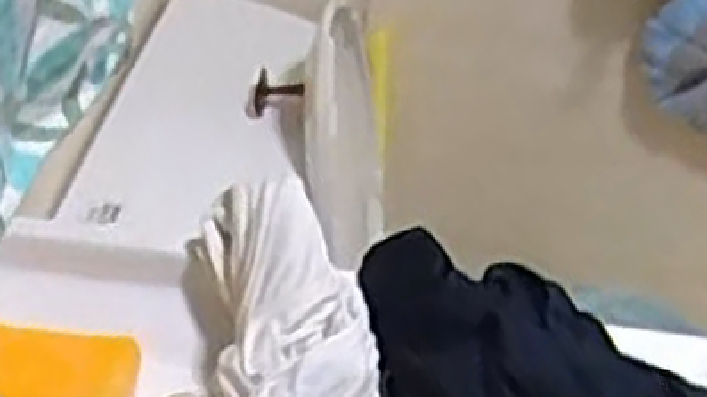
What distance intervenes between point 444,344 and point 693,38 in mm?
928

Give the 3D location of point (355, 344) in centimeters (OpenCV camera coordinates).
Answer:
(0.1, 7.2, 64.8)

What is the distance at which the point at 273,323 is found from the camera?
2.138 feet

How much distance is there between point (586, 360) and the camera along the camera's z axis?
2.179 ft

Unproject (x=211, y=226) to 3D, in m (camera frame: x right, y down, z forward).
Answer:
(-0.080, 0.016, 0.725)

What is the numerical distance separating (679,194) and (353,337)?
3.725ft

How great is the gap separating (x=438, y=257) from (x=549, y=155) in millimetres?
989

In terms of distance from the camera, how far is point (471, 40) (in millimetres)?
1559

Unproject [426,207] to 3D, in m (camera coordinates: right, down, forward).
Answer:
(0.091, 0.011, 1.637)

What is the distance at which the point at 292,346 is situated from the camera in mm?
643

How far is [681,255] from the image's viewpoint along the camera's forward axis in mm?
1721

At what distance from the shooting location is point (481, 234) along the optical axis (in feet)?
5.487

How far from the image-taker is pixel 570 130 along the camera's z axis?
165.2cm

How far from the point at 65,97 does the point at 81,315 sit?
0.370 meters

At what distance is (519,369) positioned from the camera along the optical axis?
25.79 inches

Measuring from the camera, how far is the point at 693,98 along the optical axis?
5.075 ft
